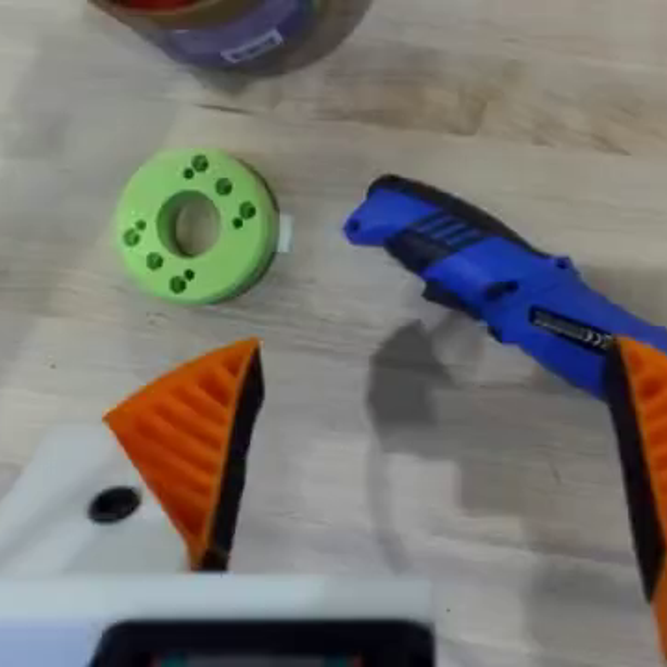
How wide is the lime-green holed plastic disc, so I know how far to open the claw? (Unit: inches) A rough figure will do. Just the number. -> 4
